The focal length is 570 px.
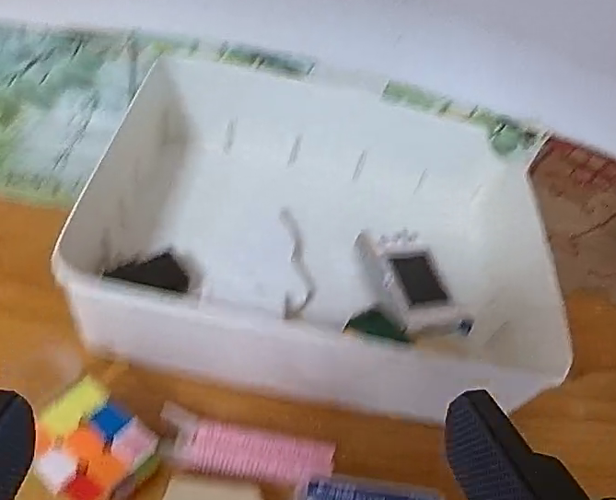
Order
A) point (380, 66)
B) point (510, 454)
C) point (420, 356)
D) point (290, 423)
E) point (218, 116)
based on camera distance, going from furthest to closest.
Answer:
point (218, 116)
point (380, 66)
point (290, 423)
point (420, 356)
point (510, 454)

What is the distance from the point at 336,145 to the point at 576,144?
22.6 centimetres

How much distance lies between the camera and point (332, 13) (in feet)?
1.337

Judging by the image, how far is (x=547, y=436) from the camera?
1.260 ft

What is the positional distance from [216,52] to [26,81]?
18.4 cm

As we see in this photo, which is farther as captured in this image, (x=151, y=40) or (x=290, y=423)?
(x=151, y=40)

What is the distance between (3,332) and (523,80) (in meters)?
0.443

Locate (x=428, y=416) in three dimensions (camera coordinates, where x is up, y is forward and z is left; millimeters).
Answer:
(-110, 361, -82)

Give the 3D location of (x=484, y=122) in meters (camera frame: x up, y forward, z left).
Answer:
(0.108, 0.465, -0.154)

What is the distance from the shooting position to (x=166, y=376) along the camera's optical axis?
0.346 metres

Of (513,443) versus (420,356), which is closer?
(513,443)

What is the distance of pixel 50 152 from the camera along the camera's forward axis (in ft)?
1.482

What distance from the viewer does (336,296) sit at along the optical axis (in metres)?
0.423

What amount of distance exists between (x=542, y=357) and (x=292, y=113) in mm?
279

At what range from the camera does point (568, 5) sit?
0.384 metres

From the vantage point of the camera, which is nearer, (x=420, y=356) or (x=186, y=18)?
(x=420, y=356)

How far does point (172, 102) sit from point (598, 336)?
43.3 cm

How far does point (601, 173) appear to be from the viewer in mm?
497

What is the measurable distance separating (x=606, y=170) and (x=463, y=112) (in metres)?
0.168

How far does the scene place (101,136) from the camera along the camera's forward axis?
1.569 ft

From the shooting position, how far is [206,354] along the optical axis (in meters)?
0.321

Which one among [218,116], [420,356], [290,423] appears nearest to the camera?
[420,356]

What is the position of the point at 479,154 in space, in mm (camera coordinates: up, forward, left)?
(84, 485, -154)
